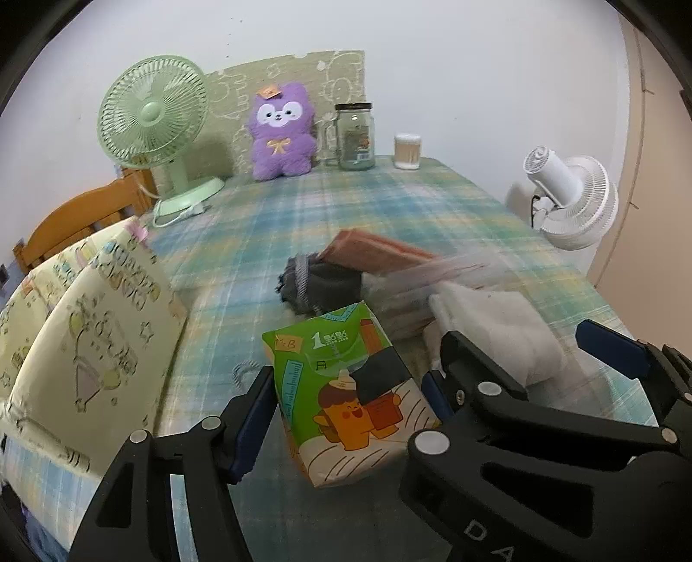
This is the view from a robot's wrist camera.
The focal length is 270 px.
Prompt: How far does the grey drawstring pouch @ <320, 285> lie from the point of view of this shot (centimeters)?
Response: Close to 17.0 cm.

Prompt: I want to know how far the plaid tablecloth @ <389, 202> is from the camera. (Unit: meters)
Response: Roughly 0.339 m from the viewpoint.

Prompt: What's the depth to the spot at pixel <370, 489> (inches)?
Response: I'd estimate 4.1 in.

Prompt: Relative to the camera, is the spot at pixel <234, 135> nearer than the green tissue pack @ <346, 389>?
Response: No.

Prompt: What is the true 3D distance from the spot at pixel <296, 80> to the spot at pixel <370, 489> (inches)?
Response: approx 26.2 in

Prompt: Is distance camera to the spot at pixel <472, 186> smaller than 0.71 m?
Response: Yes.

